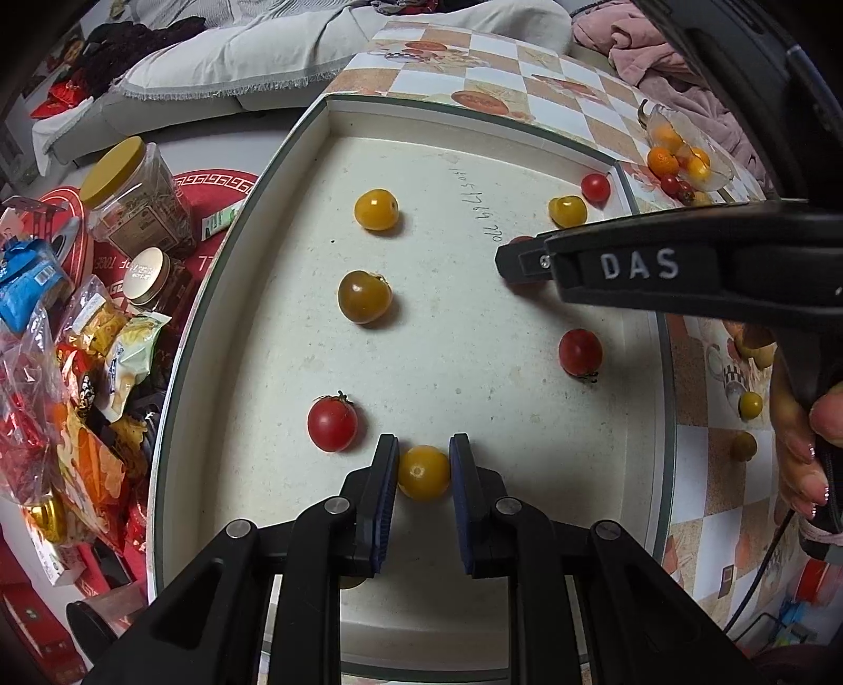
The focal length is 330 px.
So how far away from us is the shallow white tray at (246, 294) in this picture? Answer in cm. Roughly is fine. The camera sees the shallow white tray at (246, 294) at a depth of 14 cm.
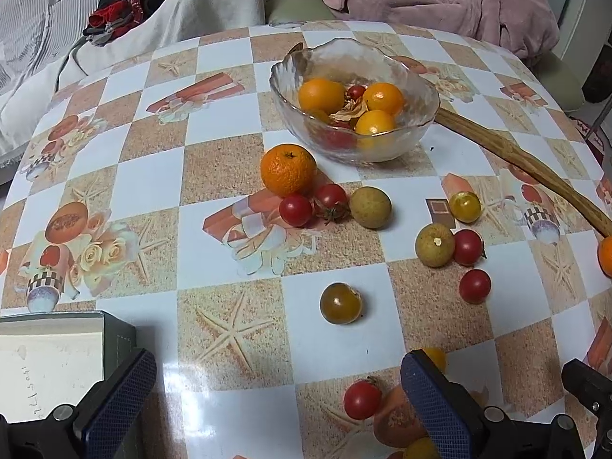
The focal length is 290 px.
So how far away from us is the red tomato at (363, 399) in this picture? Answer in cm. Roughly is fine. The camera sees the red tomato at (363, 399) at a depth of 13 cm.
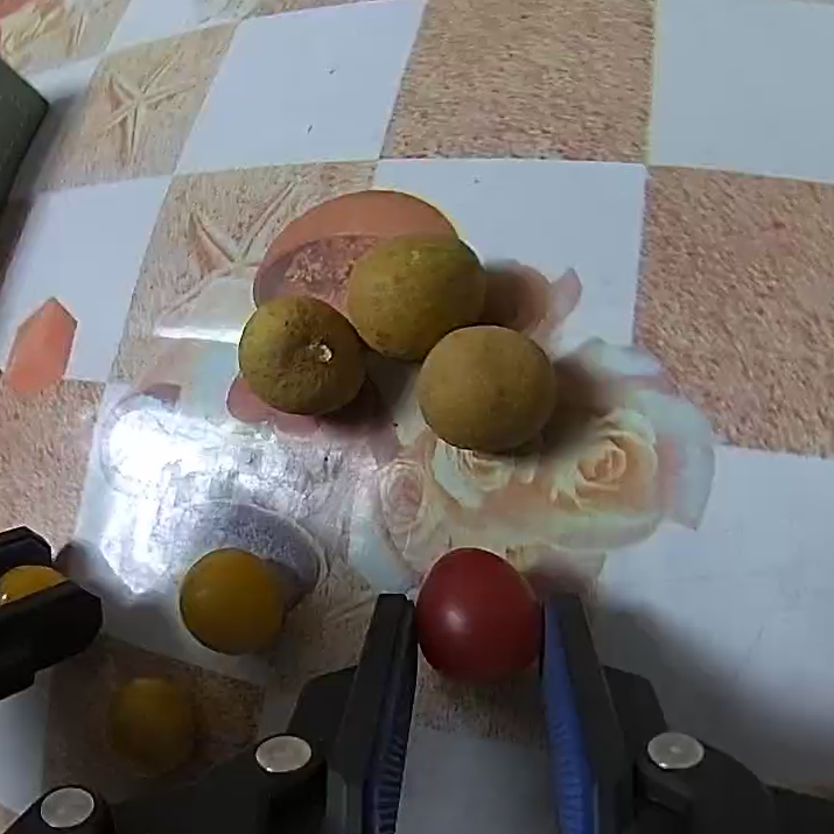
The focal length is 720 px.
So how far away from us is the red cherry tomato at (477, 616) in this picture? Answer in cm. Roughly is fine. The camera sees the red cherry tomato at (477, 616) at a depth of 11 cm.
